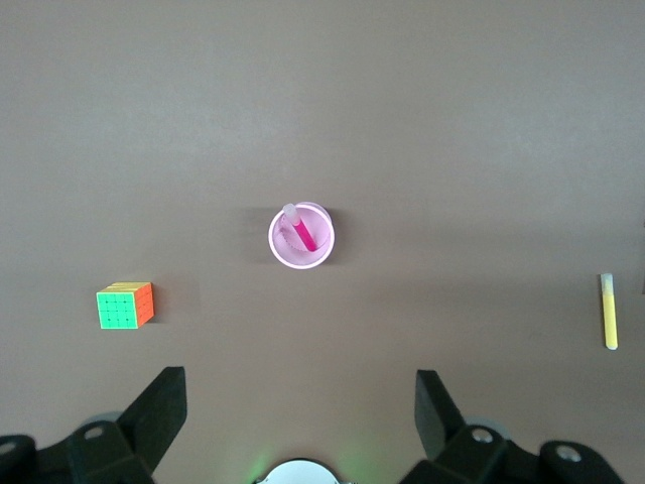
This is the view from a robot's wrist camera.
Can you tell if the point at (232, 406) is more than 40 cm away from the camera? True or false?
True
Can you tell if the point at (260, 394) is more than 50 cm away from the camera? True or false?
True
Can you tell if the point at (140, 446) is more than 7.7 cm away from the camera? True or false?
True
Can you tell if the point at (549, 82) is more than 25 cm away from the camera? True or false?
True
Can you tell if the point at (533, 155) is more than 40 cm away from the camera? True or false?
True
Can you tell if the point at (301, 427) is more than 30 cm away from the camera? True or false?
True
